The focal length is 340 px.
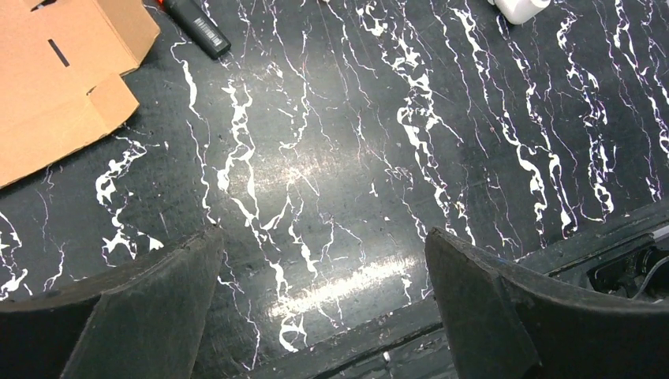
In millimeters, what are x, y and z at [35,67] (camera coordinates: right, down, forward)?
(-271, -116, 312)

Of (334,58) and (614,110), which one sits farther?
(614,110)

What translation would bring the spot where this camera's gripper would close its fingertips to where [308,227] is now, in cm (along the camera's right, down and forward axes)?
(-1.8, 1.8, 20.8)

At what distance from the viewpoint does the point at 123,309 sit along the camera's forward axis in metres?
0.078

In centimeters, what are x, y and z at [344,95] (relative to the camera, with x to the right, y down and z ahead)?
(1.8, -11.1, 38.7)

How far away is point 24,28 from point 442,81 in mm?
437

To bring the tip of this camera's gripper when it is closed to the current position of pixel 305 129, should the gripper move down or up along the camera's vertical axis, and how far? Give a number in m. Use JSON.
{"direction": "up", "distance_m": 0.086}

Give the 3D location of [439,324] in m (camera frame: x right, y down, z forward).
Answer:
(0.126, 0.150, 0.385)

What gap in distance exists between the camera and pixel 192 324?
0.383 ft

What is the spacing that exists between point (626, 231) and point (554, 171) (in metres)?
0.140

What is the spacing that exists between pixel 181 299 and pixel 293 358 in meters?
0.264

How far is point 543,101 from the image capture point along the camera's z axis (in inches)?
18.10

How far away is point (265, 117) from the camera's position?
1.184 feet

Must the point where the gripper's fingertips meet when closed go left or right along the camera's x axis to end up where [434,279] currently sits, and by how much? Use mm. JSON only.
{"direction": "right", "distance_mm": 46}

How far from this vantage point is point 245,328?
32.9cm

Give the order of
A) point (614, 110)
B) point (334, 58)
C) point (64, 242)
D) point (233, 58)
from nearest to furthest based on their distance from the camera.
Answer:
point (64, 242) → point (233, 58) → point (334, 58) → point (614, 110)

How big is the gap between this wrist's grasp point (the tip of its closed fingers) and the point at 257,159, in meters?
0.222

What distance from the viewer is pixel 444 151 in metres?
0.410

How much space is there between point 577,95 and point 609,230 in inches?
7.57

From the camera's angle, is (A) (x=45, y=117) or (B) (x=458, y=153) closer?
(A) (x=45, y=117)

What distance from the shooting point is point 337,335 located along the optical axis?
351 millimetres

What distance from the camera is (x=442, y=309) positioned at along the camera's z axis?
0.130 m

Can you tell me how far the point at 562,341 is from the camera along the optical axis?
0.206ft

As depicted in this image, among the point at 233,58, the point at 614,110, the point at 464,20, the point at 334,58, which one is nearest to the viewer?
the point at 233,58

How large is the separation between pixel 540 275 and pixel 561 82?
498 millimetres

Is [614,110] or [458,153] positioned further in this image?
[614,110]

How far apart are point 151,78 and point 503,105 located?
1.371ft
